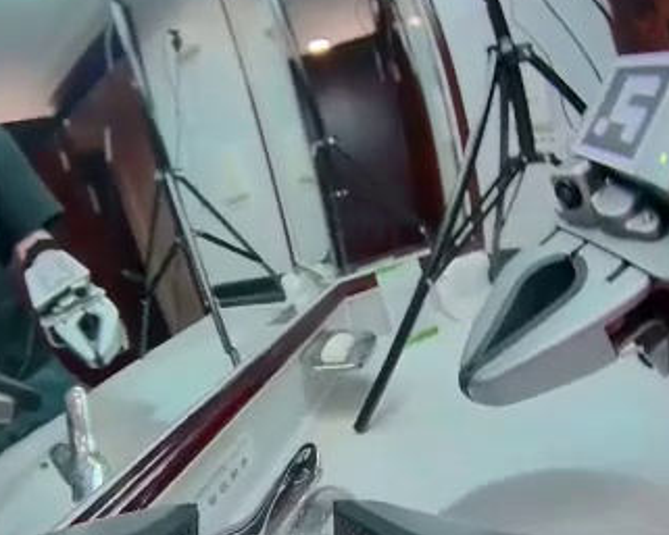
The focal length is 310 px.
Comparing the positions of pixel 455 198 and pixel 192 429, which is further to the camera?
pixel 455 198

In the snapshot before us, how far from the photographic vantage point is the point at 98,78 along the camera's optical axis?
1.20 metres

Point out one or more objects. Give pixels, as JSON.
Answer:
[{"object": "faucet", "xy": [276, 517]}]

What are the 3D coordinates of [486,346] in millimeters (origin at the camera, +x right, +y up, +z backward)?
(84, -39, -164)

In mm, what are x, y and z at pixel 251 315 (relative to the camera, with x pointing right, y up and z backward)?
(-236, -133, -867)

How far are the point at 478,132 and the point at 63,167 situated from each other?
5.895ft

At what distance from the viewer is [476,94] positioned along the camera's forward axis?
0.66 metres

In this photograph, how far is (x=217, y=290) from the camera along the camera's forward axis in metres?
1.05

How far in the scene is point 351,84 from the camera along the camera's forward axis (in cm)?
80.5

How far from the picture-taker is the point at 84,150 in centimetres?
132.6

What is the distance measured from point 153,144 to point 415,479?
29.08 inches

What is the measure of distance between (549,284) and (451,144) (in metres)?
0.69

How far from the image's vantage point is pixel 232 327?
0.79 meters

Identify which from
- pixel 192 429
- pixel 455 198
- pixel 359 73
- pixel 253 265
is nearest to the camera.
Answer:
pixel 192 429

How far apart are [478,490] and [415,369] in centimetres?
23.3

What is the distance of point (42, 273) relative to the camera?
363 mm

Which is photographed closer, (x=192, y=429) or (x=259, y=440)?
(x=192, y=429)

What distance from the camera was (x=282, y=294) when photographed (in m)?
0.89
